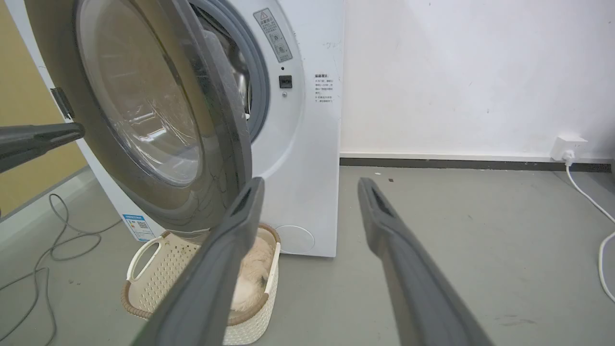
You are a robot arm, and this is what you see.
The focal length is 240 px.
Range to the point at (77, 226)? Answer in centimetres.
83.3 cm

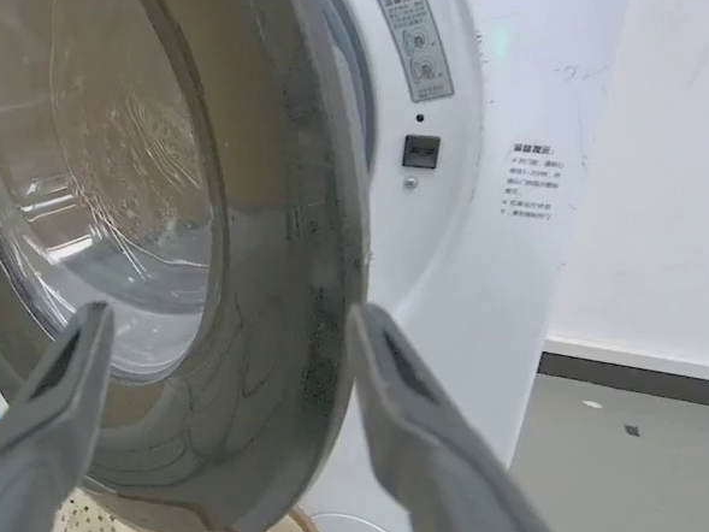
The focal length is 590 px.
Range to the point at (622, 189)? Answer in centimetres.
89.6 cm

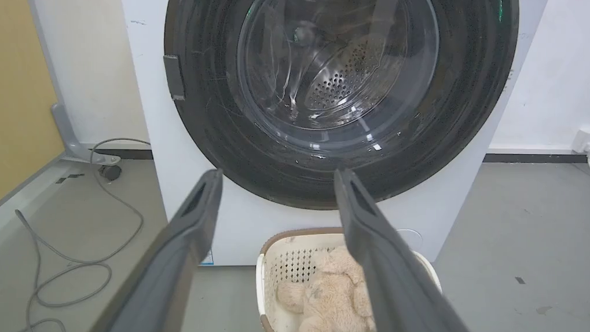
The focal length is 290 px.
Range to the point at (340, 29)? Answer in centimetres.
45.1 cm

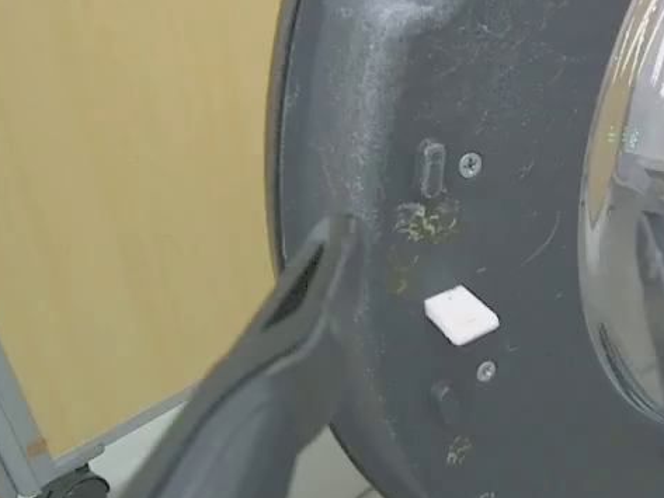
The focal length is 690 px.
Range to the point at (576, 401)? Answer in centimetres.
25.4 cm

